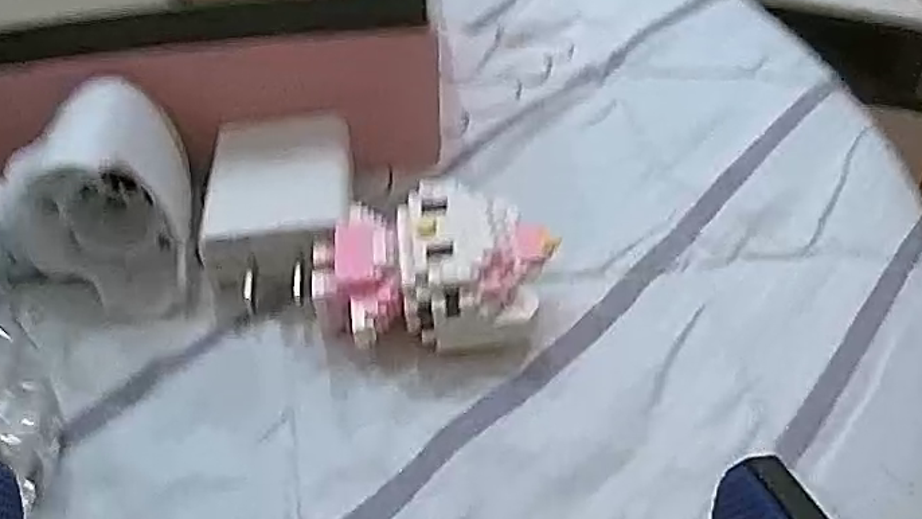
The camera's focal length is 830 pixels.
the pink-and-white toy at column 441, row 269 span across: 2.1 inches
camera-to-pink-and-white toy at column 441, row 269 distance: 7.3 inches
